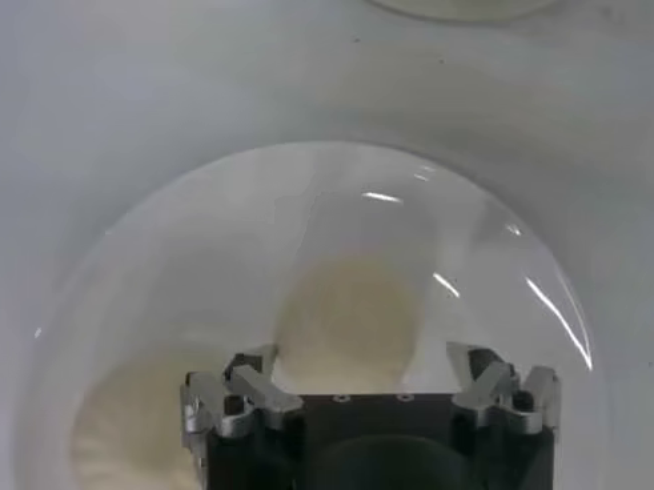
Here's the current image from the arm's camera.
(1) So how far is the point at [235, 60] from the point at [356, 269] (centimetres)? Round it. Return JSON.
Solution: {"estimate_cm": 14}
(2) The point at [283, 196] — depth (centimetres)? Round it. Return JSON.
Solution: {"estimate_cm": 25}
(3) depth of the point at [620, 151]
I need it in centimetres. Round it. Return JSON.
Solution: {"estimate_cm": 28}
(4) How far does the camera sit from the point at [235, 60] (centimetres)? Round it. Return JSON.
Solution: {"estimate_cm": 25}
(5) So how far away from us is the point at [356, 269] in this picture (centimetres)? Round it. Return JSON.
Solution: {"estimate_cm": 26}
(6) the depth at the point at [342, 77] (centimetres)? Round it. Return JSON.
Solution: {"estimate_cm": 26}
(7) Straight-line distance, the point at [99, 153] to the point at [151, 88] (centimetres)? Round it. Return JSON.
Solution: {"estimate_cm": 5}
